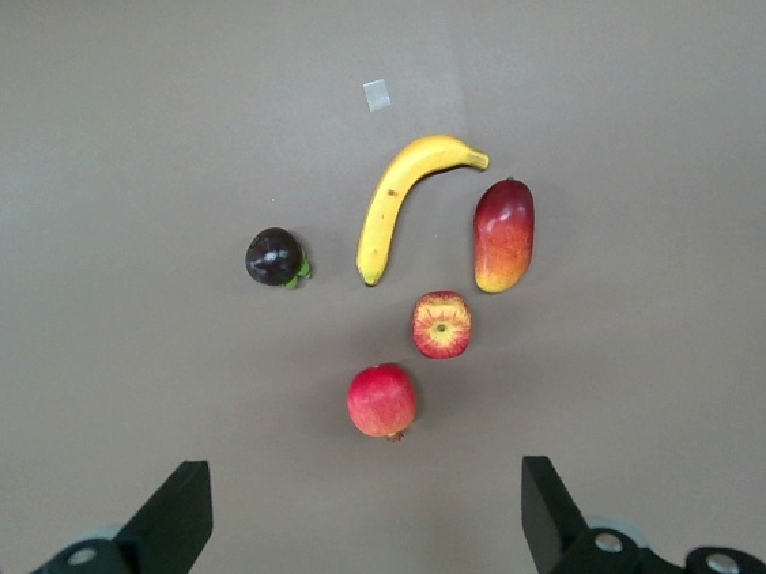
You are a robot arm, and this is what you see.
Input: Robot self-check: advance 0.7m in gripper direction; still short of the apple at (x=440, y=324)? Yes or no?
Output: No
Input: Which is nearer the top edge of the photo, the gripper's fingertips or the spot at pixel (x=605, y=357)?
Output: The spot at pixel (x=605, y=357)
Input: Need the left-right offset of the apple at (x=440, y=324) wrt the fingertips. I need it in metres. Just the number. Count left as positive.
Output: -0.048
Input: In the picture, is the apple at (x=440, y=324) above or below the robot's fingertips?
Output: Above
